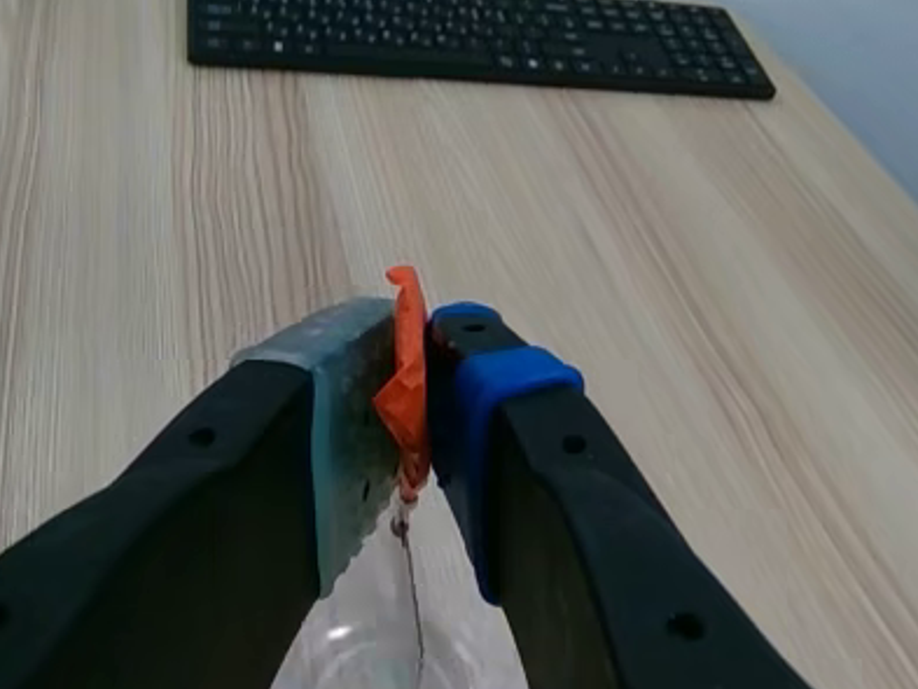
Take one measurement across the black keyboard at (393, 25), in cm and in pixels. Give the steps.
Physical span ~ 41.3 cm
Edges: (187, 12), (749, 48)
Span in pixels = sqrt((749 - 187)**2 + (48 - 12)**2) = 563 px
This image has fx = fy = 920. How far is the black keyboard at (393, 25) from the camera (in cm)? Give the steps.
Distance from the camera = focal length * physical span / span in pixels = 920 * 41.3 / 563 = 67.5 cm
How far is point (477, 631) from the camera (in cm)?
33.4
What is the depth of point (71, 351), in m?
0.387
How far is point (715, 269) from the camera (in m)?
0.522
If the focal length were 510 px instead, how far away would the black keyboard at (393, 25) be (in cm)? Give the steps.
Distance from the camera = focal length * physical span / span in pixels = 510 * 41.3 / 563 = 37.4 cm
